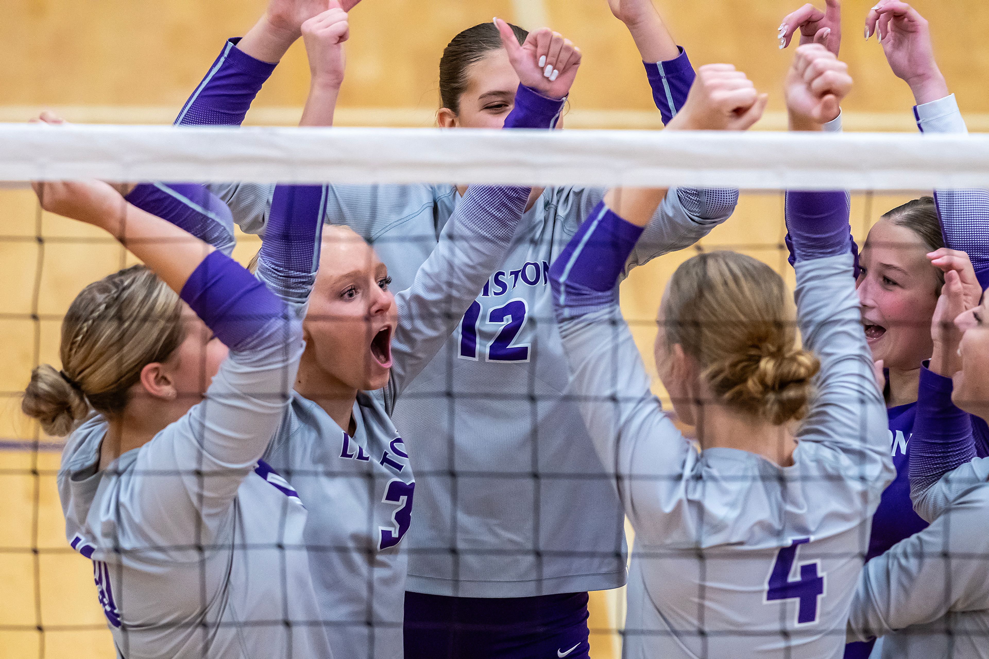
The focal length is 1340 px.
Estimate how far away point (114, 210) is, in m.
1.661
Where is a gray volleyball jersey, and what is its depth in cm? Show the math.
Pixel: (501, 397)
Edges: (454, 188), (533, 595)
Size in the image = sqrt((533 - 454)^2 + (595 - 188)^2) = 415 px
Physical size: about 64.0 cm
Depth = focal length * physical size / size in the image = 1340 * 64.0 / 415 = 206.7 cm
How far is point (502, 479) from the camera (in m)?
2.075
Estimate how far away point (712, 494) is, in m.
1.650
